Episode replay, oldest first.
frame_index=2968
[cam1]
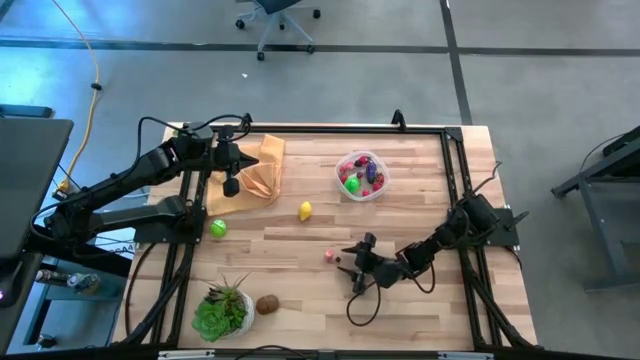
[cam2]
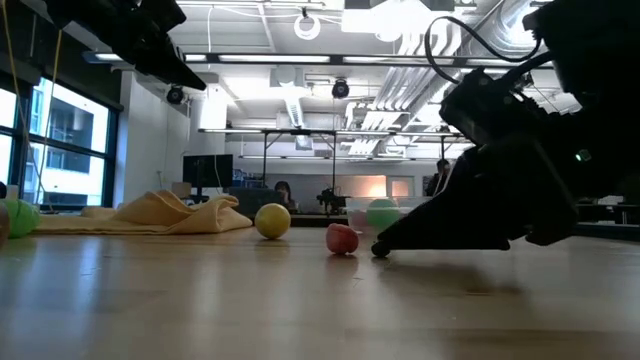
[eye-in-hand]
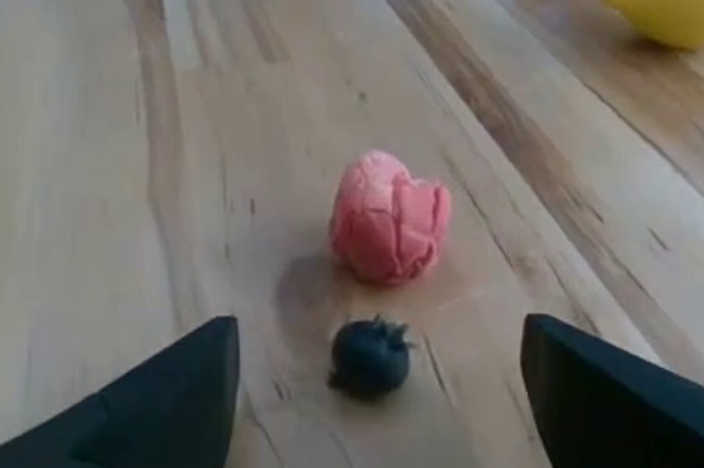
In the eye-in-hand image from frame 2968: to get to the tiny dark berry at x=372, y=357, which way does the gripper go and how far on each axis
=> The tiny dark berry at x=372, y=357 is 0.003 metres to the left, 0.006 metres down and 0.005 metres forward.
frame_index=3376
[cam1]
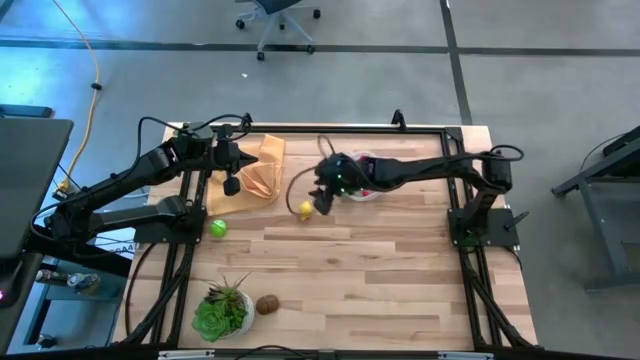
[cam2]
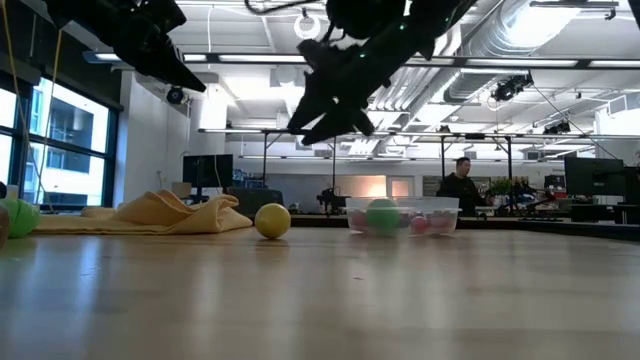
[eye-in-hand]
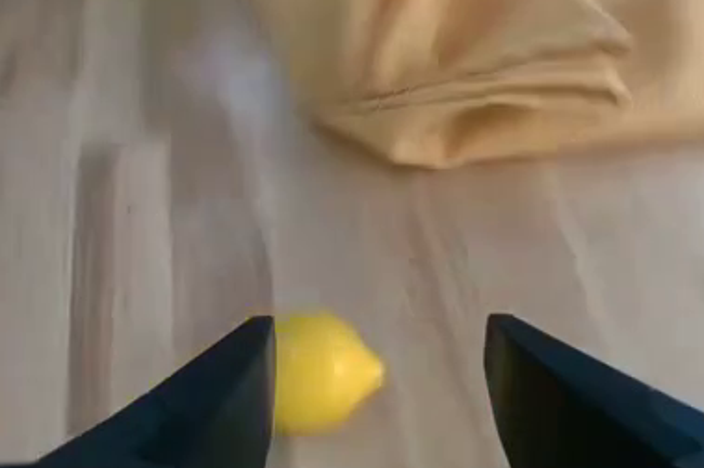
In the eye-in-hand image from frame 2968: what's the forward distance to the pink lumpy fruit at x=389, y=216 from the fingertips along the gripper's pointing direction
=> About 0.025 metres along the axis.
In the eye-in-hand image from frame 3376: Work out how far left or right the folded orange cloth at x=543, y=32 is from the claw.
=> That's 0.082 metres to the right.
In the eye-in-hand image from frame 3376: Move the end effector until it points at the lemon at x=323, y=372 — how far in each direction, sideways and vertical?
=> 0.014 metres to the left and 0.064 metres down to line up with the lemon at x=323, y=372.
